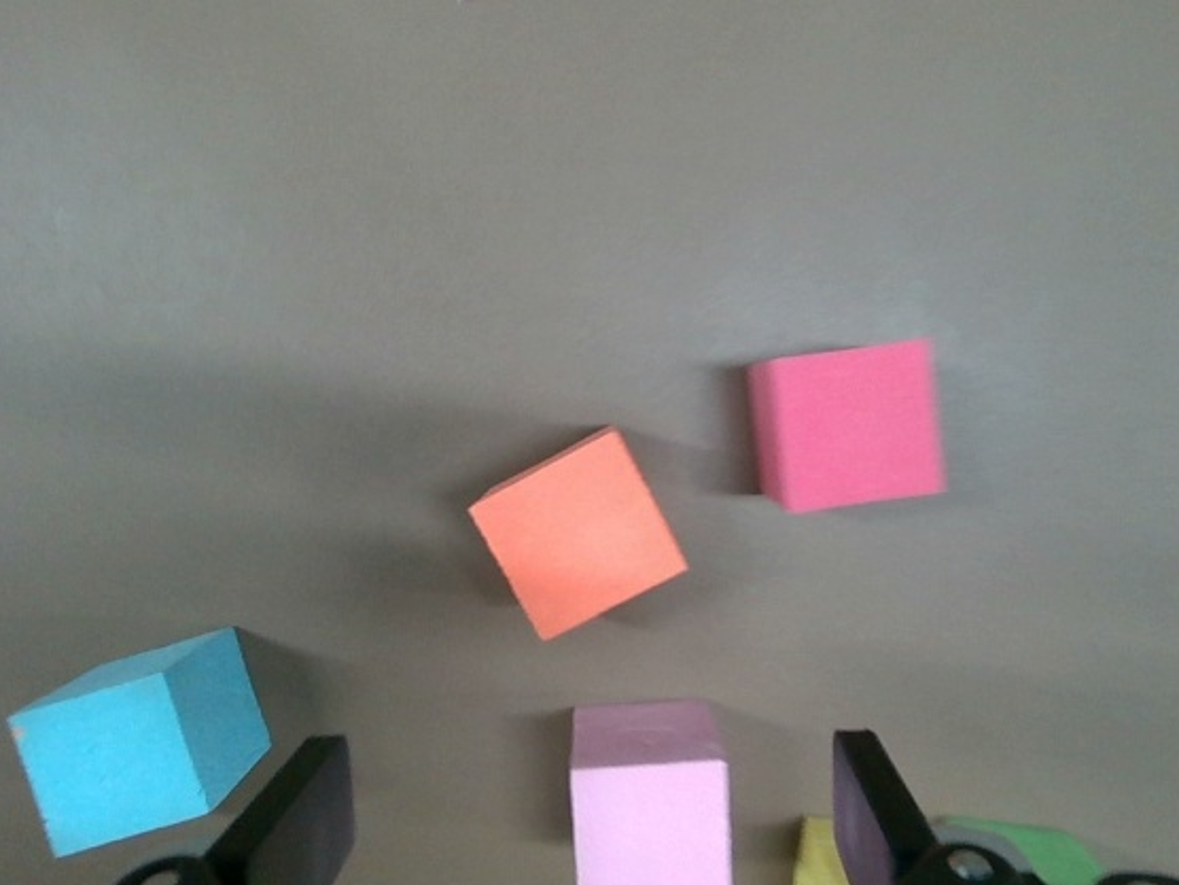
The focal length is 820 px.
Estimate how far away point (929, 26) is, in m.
0.352
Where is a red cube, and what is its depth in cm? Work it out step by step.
Pixel: (847, 423)
Opposite edges: (837, 351), (856, 504)
Span in pixels = sqrt((856 - 837)^2 + (504 - 351)^2) = 154 px
Physical span ≈ 5.8 cm
Depth = focal length * physical span / span in pixels = 820 * 5.8 / 154 = 30.9 cm
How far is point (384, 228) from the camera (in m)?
0.352
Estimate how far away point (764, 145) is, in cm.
35.4
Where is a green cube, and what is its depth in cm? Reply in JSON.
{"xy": [1027, 845], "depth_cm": 36.2}
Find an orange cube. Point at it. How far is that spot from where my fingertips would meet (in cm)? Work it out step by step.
Where the fingertips would meet: pixel (593, 743), depth ≈ 16.4 cm
Orange cube: pixel (579, 531), depth ≈ 30.1 cm
Ahead = object depth - fingertip depth = 30.1 - 16.4 = 13.7 cm
Right of the fingertips ≈ -1.4 cm
Down from the fingertips ≈ -2.8 cm
Total distance = sqrt(ahead^2 + right^2 + down^2) = sqrt(13.7^2 + (-1.4)^2 + (-2.8)^2) = 14.1 cm
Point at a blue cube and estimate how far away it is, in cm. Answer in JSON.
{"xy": [138, 737], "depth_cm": 30.6}
